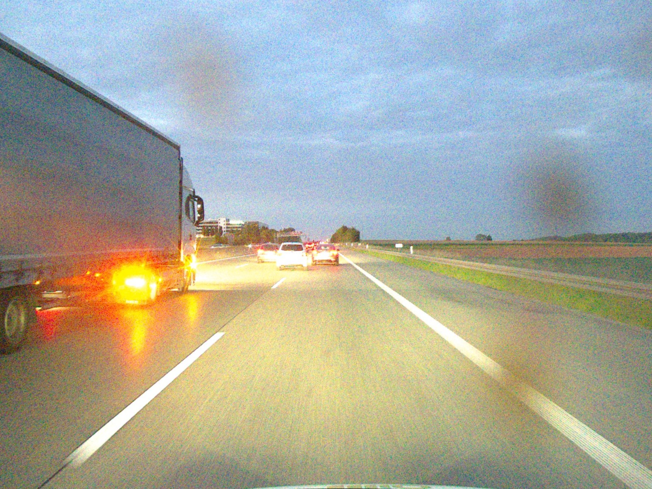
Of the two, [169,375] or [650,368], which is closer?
[169,375]

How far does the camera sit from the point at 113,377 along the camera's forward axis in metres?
7.49

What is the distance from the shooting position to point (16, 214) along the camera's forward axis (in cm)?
885

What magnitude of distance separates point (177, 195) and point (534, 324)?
10207 millimetres

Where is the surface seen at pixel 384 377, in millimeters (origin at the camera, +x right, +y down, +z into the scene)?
(660, 1430, 7418)

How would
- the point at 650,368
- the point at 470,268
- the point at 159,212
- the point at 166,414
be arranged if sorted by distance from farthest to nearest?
the point at 470,268 → the point at 159,212 → the point at 650,368 → the point at 166,414

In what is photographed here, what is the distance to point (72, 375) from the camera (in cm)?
750

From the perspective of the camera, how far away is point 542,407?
20.1 ft

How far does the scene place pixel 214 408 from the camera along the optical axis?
6.11m

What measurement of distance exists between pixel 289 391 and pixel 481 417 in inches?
79.2

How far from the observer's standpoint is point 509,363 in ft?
27.5

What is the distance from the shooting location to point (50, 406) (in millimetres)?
6142

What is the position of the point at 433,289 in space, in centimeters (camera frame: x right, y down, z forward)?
(354, 142, 2155)

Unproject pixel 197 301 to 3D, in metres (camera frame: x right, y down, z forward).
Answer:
(-3.24, 1.38, 16.77)

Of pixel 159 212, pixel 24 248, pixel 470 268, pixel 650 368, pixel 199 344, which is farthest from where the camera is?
pixel 470 268

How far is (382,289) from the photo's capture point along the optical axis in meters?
22.0

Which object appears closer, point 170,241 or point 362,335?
point 362,335

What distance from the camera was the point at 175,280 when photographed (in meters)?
18.1

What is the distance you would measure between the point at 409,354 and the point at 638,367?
2.92 meters

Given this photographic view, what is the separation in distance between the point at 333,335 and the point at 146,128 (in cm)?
680

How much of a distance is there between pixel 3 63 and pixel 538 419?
24.8 feet

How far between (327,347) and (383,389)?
2917 millimetres

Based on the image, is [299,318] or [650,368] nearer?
[650,368]
